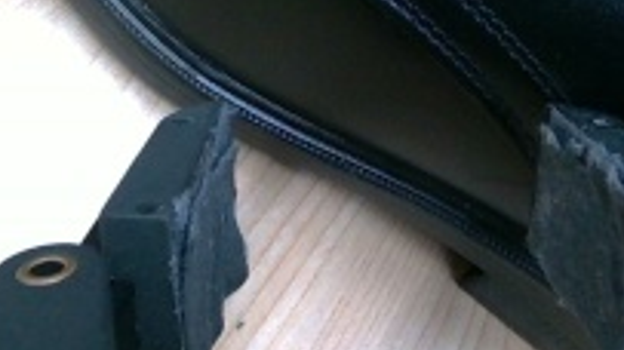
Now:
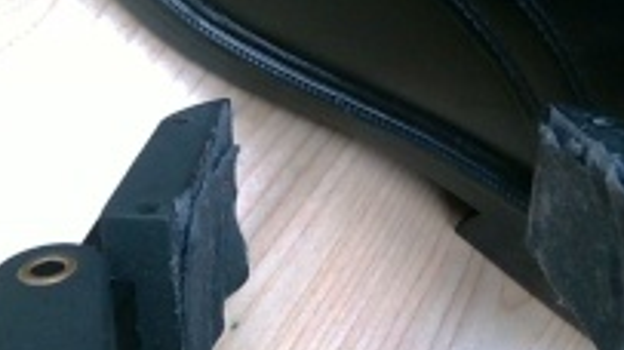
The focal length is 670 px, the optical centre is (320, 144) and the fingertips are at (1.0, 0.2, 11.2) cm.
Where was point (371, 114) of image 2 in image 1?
[376, 175]
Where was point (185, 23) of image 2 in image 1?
[182, 78]
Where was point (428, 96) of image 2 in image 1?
[436, 163]
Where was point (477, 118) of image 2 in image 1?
[489, 190]
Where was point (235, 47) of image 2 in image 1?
[233, 104]
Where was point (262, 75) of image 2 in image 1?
[262, 132]
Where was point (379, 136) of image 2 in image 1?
[381, 194]
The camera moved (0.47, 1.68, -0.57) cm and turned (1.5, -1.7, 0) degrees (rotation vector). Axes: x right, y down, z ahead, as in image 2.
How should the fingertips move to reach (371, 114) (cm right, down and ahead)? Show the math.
Match in image 1: (376, 175)
Lens distortion: small
Without the rotation = (376, 175) rotated by (-1.5, 1.7, 0) degrees = (396, 193)
Shift in y = 193 − 114 = 79 px
Pixels from centre = 193 − 144 = 49 px
Depth = (focal length × move down − pixels from centre × move ahead) ÷ shift = (670 × 1.68 − 49 × (-0.57)) ÷ 79 = (1125.6 − (-27.93)) ÷ 79 = 1153.53 ÷ 79 = 14.6 cm
Right of the camera = (x − centre x) × depth ÷ focal length = (371 − 320) × 14.6 ÷ 670 = 1.1 cm
Down from the camera = (y − centre y) × depth ÷ focal length = (114 − 144) × 14.6 ÷ 670 = -0.7 cm
Offset = (right, down, depth) − fingertips = (1.1, -0.7, 14.6) − (1.0, 0.2, 11.2) = (0.1, -0.9, 3.4) cm
Between the fingers? no
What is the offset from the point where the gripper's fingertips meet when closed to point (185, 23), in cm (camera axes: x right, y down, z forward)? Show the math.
Match in image 1: (182, 78)
Lens distortion: small
Without the rotation = (182, 78) rotated by (-1.5, 1.7, 0) degrees = (203, 96)
Shift in y = 96 − 23 = 73 px
Pixels from centre = 96 − 144 = -48 px
Depth = (focal length × move down − pixels from centre × move ahead) ÷ shift = (670 × 1.68 − (-48) × (-0.57)) ÷ 73 = (1125.6 − 27.36) ÷ 73 = 1098.24 ÷ 73 = 15.0 cm
Right of the camera = (x − centre x) × depth ÷ focal length = (185 − 320) × 15.0 ÷ 670 = -3.0 cm
Down from the camera = (y − centre y) × depth ÷ focal length = (23 − 144) × 15.0 ÷ 670 = -2.7 cm
Offset = (right, down, depth) − fingertips = (-3.0, -2.7, 15.0) − (1.0, 0.2, 11.2) = (-4.0, -2.9, 3.8) cm
Between the fingers? no
